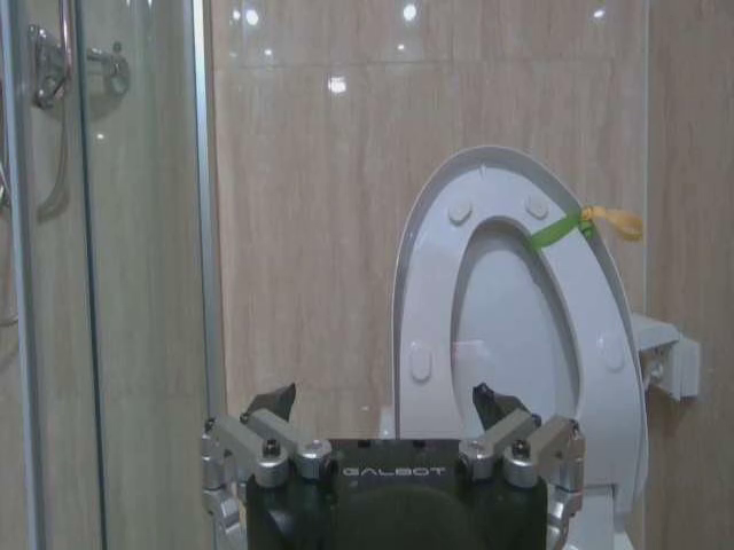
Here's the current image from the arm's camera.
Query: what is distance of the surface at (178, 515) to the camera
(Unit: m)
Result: 0.816 meters
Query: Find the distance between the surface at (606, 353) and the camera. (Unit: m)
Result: 0.582 meters
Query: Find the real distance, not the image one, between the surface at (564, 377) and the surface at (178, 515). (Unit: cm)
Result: 81.2 centimeters
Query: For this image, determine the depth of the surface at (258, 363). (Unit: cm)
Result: 94.5 centimeters
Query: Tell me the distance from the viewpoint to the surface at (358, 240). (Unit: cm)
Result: 94.2 centimeters
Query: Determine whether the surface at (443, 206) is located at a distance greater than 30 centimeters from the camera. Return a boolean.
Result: true
